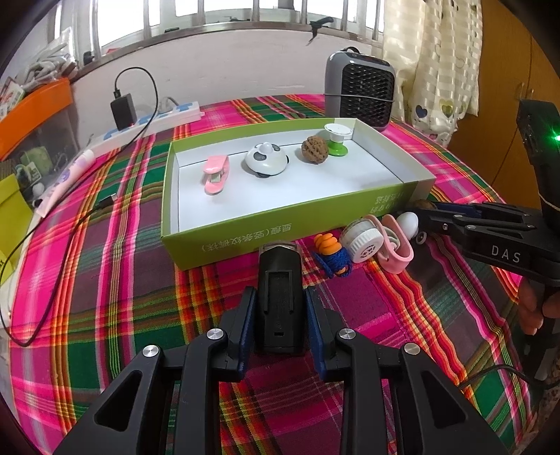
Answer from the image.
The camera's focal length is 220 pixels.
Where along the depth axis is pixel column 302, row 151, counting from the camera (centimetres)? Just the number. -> 21.7
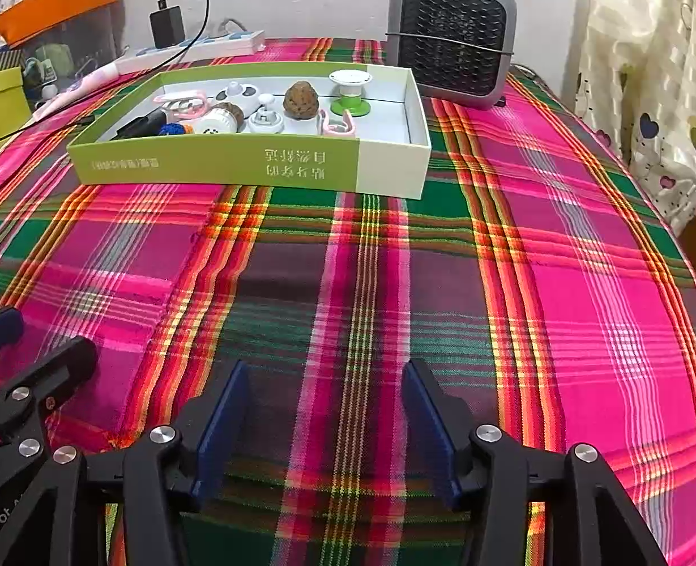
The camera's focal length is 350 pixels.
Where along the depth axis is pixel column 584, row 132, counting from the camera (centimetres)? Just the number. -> 30.7
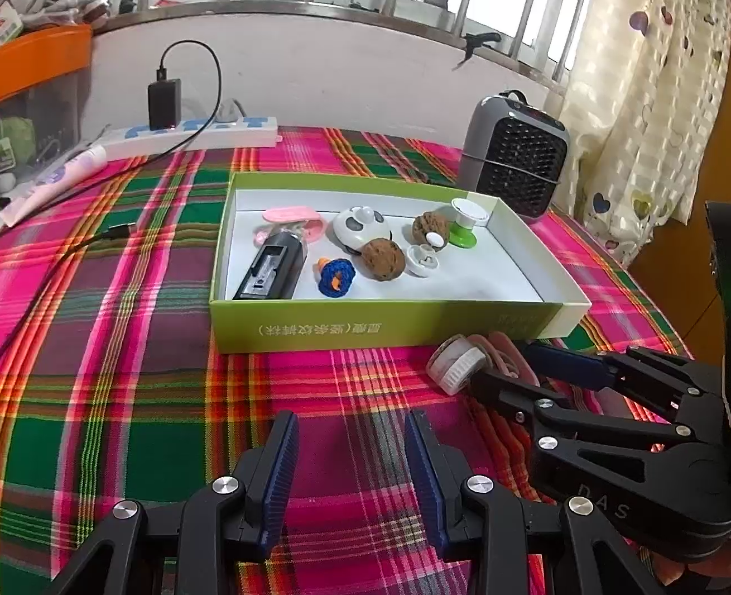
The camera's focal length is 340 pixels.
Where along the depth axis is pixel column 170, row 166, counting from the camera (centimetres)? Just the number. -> 31.7
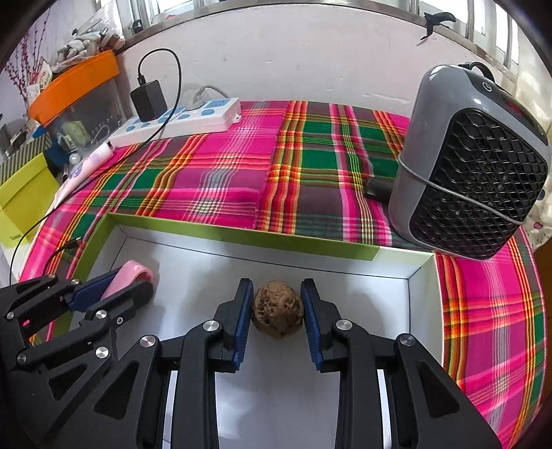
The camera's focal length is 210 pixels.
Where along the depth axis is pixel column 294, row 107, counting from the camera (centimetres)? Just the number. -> 29.7
